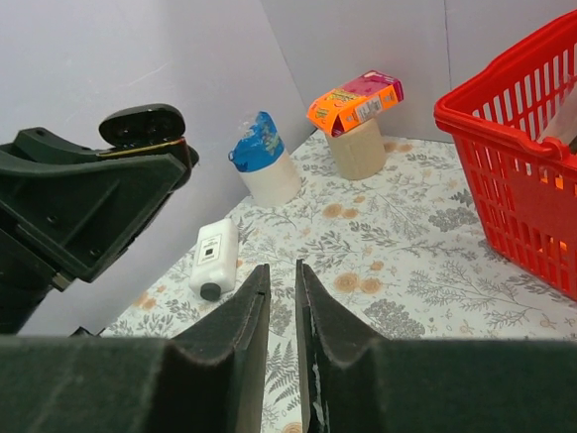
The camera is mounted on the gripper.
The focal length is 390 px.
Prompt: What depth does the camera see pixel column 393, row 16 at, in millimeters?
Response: 702

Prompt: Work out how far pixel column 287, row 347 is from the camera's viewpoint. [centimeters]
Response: 57.1

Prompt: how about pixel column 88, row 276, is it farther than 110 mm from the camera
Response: Yes.

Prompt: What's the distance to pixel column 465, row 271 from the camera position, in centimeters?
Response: 54.7

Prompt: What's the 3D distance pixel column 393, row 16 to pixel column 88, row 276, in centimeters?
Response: 69.2

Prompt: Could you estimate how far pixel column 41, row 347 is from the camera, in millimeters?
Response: 33

